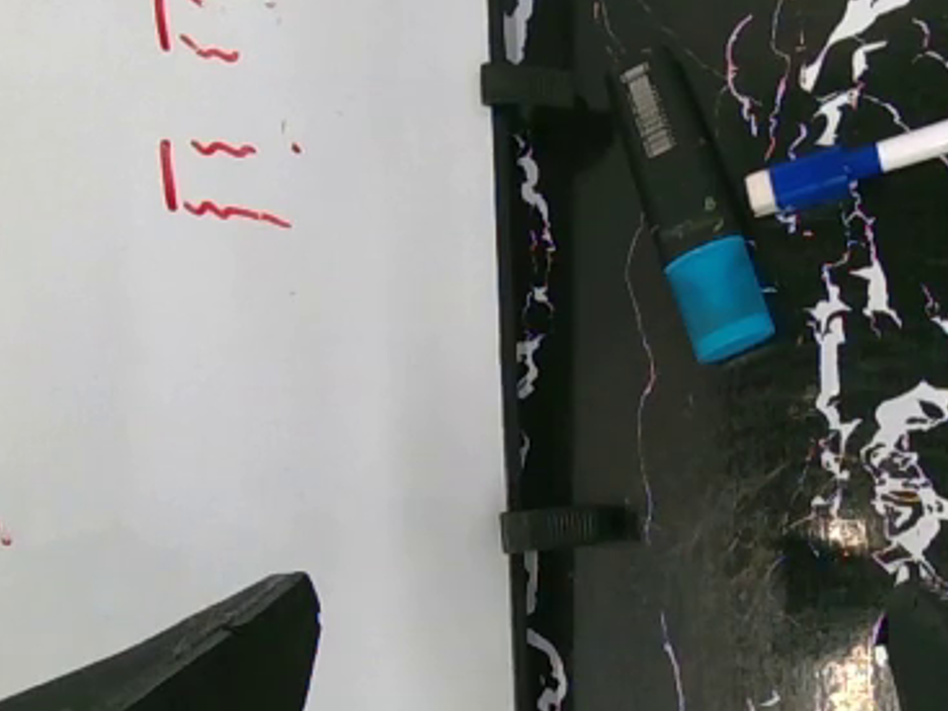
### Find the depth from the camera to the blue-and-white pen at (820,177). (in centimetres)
Around 30.6 cm.

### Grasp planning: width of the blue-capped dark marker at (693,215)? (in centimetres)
Somewhere near 2.6 cm.

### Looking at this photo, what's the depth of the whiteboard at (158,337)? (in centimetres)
27.1 cm from the camera.

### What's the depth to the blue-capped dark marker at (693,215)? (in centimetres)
That's 31.5 cm.

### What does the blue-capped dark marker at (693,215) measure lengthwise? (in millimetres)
Around 104 mm, longest side.

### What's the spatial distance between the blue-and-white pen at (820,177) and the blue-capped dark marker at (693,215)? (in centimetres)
Best guess: 4.0 cm.

